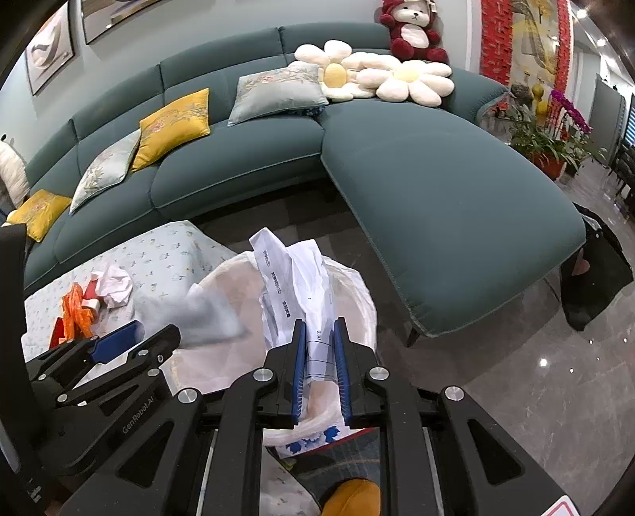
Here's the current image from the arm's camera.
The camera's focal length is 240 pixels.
real distance pixel column 294, row 203 to pixel column 426, row 166: 28.2 inches.
distance from camera to pixel column 319, row 88: 34.0 inches.
pixel column 426, row 166 depth (from camera): 22.2 inches.
